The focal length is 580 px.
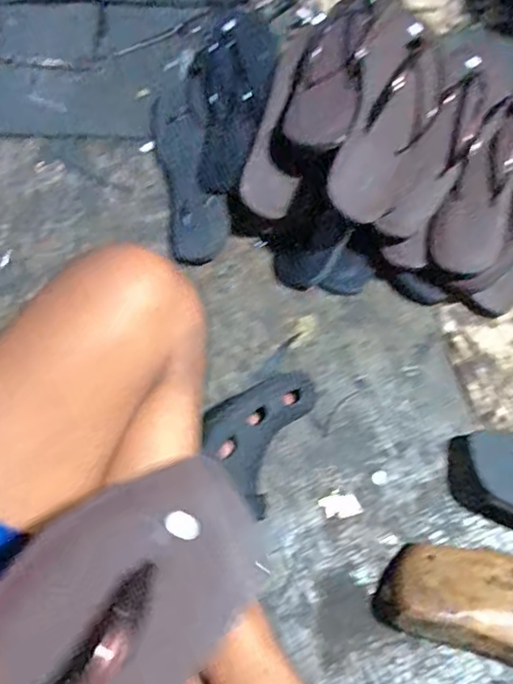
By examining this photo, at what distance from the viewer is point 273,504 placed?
0.578 metres

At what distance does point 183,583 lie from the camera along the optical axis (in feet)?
0.922

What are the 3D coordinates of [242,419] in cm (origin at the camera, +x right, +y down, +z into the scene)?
(-1.2, 6.8, 51.2)

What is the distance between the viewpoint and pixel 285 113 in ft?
2.029

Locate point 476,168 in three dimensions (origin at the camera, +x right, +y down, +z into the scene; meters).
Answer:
(0.238, -0.187, 0.624)

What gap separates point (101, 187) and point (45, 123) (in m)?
0.134

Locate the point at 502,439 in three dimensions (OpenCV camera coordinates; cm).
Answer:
(24.0, 9.5, 57.1)

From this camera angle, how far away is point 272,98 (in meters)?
0.652

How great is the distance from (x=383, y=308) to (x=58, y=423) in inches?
16.01

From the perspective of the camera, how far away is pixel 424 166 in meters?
0.608

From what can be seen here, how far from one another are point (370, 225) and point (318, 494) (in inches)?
11.26

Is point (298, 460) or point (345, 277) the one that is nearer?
point (298, 460)

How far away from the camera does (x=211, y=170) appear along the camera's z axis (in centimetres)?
70.0

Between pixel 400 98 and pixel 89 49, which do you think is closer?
pixel 400 98

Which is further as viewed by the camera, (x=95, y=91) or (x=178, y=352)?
(x=95, y=91)

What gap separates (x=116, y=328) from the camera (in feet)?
1.252

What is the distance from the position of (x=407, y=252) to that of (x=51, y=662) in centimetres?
50.9

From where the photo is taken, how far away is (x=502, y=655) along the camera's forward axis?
515 mm

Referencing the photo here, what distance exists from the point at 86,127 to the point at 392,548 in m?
0.633

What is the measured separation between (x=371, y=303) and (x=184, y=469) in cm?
42.3

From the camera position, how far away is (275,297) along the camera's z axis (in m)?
0.670

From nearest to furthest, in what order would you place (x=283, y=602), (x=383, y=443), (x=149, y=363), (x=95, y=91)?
1. (x=149, y=363)
2. (x=283, y=602)
3. (x=383, y=443)
4. (x=95, y=91)

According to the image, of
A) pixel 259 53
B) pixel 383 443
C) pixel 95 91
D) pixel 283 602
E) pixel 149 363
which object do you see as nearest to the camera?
pixel 149 363
